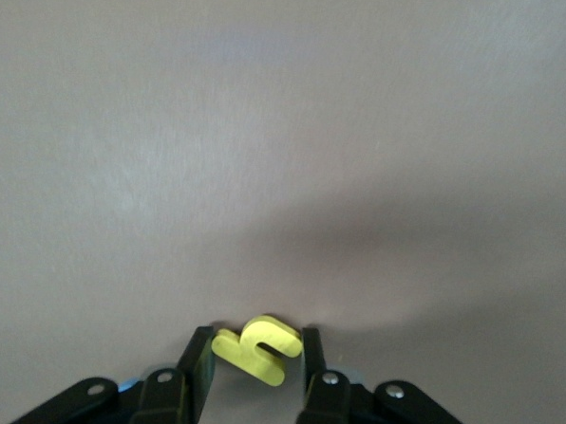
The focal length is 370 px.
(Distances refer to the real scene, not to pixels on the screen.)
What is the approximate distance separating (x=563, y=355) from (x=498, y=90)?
0.380ft

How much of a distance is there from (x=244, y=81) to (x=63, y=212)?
0.101 metres

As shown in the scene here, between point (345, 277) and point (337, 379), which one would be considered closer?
point (337, 379)

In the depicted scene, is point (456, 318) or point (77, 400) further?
point (456, 318)

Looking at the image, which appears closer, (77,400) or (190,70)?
(77,400)

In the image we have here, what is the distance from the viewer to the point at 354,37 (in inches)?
6.09

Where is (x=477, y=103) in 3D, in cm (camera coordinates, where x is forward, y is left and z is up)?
(15.3, -8.1, 4.5)

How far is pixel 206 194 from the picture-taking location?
16.1 centimetres

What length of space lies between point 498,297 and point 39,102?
0.719 ft

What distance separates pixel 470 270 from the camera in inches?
6.12

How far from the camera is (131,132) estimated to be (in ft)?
0.532

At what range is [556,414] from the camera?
156 mm

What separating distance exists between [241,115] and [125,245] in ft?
0.255

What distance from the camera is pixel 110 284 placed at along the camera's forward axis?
16.5cm

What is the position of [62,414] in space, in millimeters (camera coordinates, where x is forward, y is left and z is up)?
(98, 60, -55)

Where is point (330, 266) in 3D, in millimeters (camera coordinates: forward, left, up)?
(159, -20, -23)

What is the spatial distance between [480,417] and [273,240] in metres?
0.119

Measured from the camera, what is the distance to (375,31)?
15.4 cm

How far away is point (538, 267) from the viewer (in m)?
0.154

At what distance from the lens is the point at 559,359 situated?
0.508 ft

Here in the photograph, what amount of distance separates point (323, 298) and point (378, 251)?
31 millimetres
